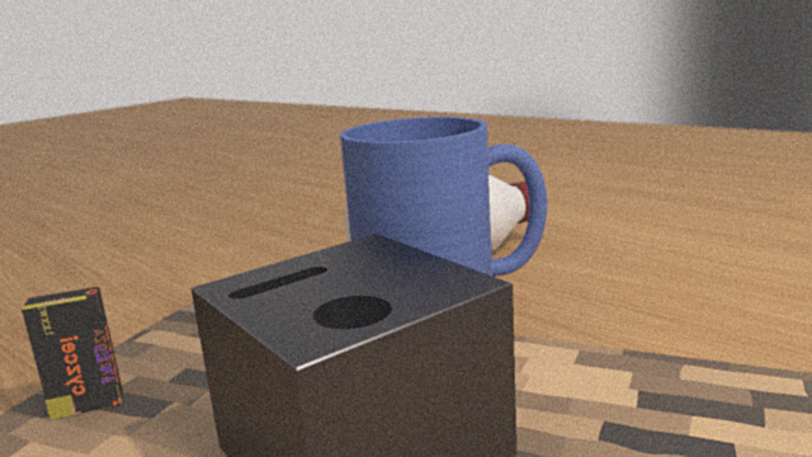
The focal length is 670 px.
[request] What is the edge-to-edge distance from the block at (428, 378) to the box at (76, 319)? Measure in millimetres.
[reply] 68
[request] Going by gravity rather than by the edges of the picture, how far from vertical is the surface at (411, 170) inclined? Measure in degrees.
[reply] 0
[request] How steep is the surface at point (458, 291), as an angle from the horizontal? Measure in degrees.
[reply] 0
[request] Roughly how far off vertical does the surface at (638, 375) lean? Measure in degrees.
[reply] 90
